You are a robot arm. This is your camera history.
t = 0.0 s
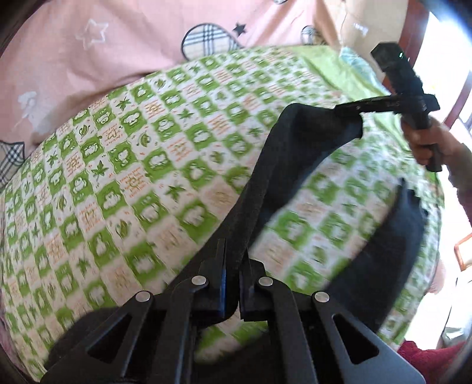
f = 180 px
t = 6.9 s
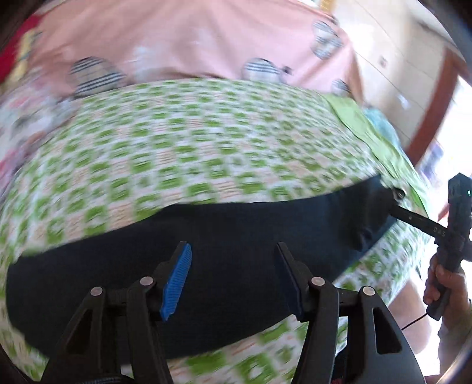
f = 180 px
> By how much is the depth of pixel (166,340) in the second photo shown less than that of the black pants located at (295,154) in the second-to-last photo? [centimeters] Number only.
8.2
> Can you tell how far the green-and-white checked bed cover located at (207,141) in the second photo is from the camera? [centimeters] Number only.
34.6
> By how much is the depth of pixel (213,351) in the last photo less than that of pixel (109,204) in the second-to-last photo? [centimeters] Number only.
6.3
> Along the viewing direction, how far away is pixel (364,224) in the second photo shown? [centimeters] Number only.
25.6
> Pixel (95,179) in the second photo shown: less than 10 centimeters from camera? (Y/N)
N.
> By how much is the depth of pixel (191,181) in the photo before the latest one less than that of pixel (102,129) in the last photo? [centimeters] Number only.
6.3
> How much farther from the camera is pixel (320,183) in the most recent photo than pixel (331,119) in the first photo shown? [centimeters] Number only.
10.3
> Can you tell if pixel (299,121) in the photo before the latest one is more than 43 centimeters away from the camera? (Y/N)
N.
